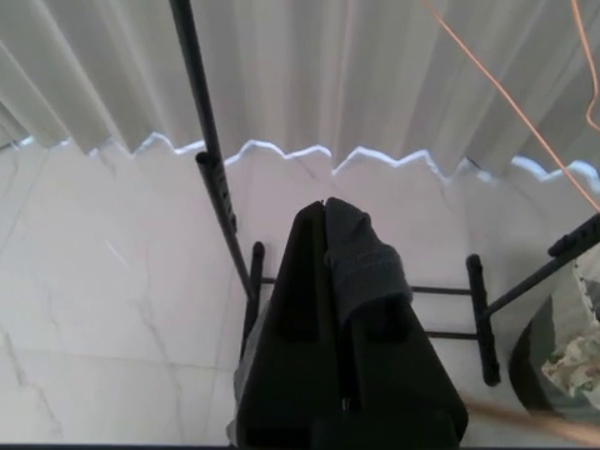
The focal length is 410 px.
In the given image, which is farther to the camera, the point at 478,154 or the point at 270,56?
the point at 478,154

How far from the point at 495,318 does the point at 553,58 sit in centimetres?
75.6

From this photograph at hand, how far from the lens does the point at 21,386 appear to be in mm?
1135

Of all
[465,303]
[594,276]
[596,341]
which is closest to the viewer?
[596,341]

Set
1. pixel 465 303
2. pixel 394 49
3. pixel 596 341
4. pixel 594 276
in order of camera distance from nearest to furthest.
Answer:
pixel 596 341
pixel 594 276
pixel 394 49
pixel 465 303

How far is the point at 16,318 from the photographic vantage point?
4.001ft

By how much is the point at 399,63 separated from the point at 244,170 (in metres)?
0.646

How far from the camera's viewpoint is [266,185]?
1.471 meters

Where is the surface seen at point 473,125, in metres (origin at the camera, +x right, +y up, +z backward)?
(0.540, 0.310, -1.277)

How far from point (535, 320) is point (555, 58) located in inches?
27.50

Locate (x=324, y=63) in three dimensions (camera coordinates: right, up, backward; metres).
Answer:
(0.071, 0.474, -1.190)

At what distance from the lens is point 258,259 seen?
131.4 centimetres

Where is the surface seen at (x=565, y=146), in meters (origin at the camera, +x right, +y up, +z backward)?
(0.898, 0.264, -1.386)

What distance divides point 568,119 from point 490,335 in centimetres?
71.6

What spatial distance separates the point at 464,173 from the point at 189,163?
1015mm

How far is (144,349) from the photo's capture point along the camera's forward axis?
1194 mm

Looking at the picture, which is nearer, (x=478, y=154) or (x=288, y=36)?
(x=288, y=36)

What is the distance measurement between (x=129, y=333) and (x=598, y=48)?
1491mm

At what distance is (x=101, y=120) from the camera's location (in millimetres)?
1431

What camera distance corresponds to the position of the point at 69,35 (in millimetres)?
1085

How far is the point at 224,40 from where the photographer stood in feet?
3.695

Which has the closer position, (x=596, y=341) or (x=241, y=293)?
(x=596, y=341)

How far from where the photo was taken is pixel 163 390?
114.5 centimetres
